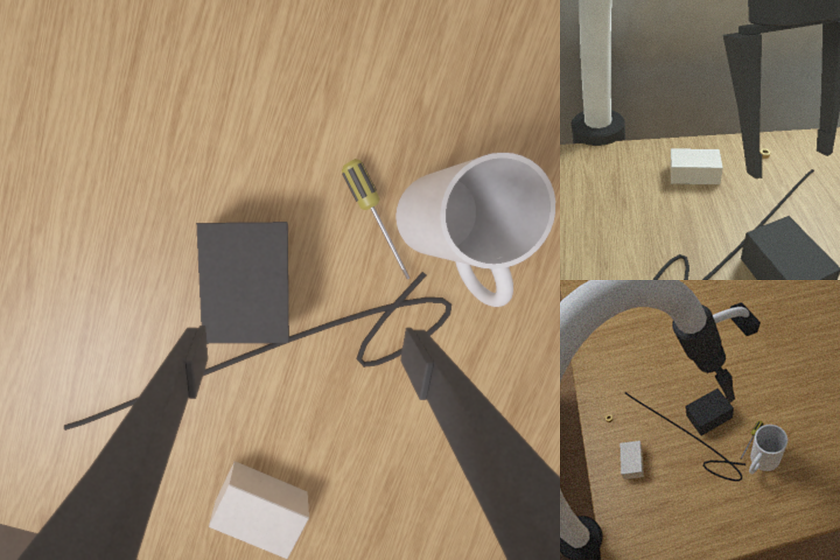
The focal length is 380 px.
the box at x=244, y=281 observed depth (centimetres): 28.3
the screwdriver at x=366, y=197 z distance from camera (centimetres): 30.2
dist the box at x=244, y=281 to the screwdriver at x=366, y=197 (centimetres): 11.9
3D dist point x=125, y=374 to the mug at x=479, y=217 (centimetres): 33.6
point x=330, y=212 distance from lens (centimetres): 32.1
straight-line distance point x=274, y=307 to point x=397, y=403 (centimetres): 15.7
the mug at x=479, y=217 distance from viewpoint (centimetres): 30.8
